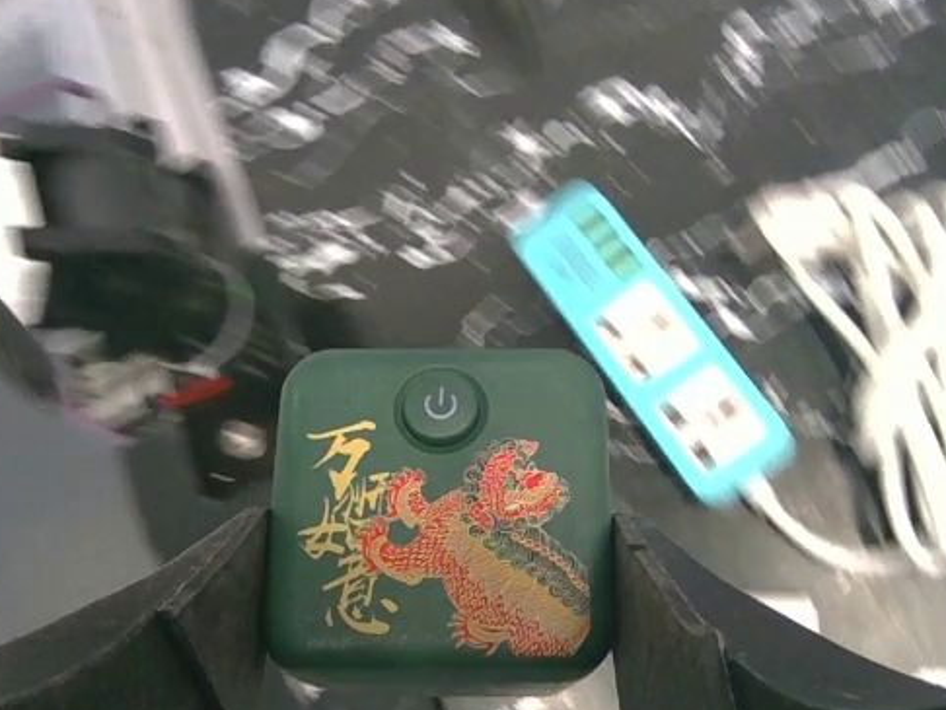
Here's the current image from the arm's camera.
Comparing closeness to the camera, which of these claims is a mistake: the dark green cube plug is nearer or the teal power strip is nearer?
the teal power strip is nearer
From the camera's view, which way should the teal power strip not be slid if it is meant to get closer to the dark green cube plug sideways: right or left?
right
Would the dark green cube plug need a longer hook than the teal power strip to pull it in to the camera?
no
Which way could the dark green cube plug slide in the image and risk hitting the teal power strip, right or left?
right
